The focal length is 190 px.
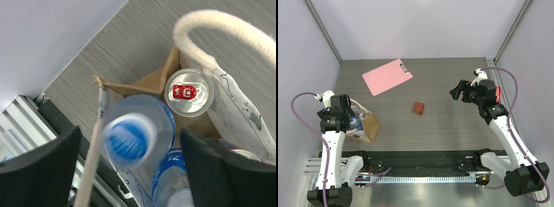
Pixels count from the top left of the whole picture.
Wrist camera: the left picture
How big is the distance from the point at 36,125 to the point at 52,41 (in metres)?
0.163

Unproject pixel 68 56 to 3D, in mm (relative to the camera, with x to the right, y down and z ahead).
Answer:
(-131, -88, 359)

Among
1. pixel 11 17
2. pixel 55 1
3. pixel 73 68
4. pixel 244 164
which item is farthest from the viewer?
pixel 73 68

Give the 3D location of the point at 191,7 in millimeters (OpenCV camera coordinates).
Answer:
(95, -169, 338)

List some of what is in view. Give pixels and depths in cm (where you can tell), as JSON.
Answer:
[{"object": "blue cap", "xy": [129, 137]}, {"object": "metal rail", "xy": [11, 137], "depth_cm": 36.5}]

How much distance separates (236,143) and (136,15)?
275mm

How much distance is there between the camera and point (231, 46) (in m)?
0.327

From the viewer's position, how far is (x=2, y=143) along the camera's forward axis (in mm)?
366

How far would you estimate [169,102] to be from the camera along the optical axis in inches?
7.94

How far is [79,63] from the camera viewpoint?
0.359m

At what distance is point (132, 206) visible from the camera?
0.346m

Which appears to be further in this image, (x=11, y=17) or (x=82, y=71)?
(x=82, y=71)

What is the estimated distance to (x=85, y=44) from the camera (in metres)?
0.360

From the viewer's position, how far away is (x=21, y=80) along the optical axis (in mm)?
332

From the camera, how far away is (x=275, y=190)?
53mm

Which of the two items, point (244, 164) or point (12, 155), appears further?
point (12, 155)

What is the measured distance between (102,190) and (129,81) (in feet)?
0.681

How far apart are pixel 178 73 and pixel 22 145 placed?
13.11 inches
